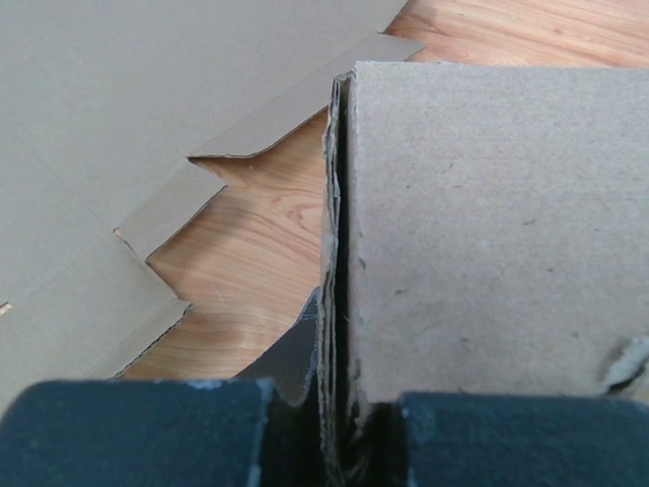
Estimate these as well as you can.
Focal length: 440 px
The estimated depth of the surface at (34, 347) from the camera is 22cm.
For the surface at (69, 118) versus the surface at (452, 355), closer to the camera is the surface at (452, 355).
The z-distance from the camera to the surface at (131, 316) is 23cm.
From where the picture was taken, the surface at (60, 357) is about 22cm away.
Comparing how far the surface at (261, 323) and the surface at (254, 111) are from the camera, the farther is the surface at (254, 111).
